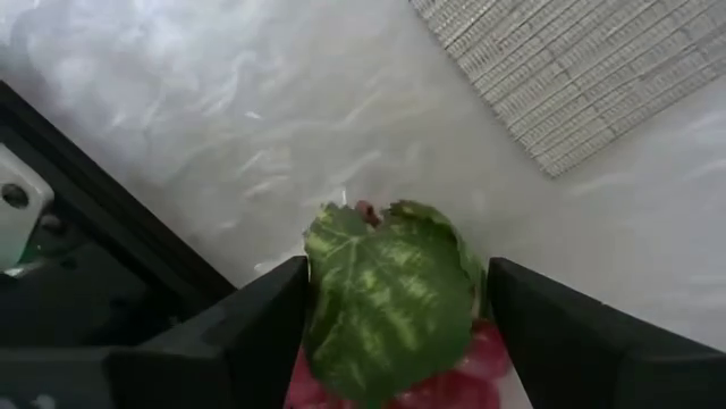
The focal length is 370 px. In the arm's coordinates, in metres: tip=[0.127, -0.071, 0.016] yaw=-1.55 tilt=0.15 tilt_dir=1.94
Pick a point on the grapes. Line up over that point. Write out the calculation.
Grapes: pixel (390, 301)
Going straight down, the gripper lands at: (400, 272)
Error right in the image ≈ -0.001 m
Error up in the image ≈ 0.000 m
Image right, in the arm's axes = (cos(yaw), sin(yaw)) = (cos(-1.55), sin(-1.55)) = (0.021, -1.000)
Image up, in the arm's axes = (-sin(yaw), cos(yaw)) = (1.000, 0.021)
Move = error right * image right + error up * image up = -0.001 * (0.021, -1.000) + 0.000 * (1.000, 0.021) = (0.000, 0.001) m
Goal = tip + move = (0.127, -0.071) + (0.000, 0.001) = (0.127, -0.070) m
Distance to move = sqrt(0.000^2 + 0.001^2) = 0.001 m
Lined up to begin with (within 0.02 m)? 0.001 < 0.02, so yes
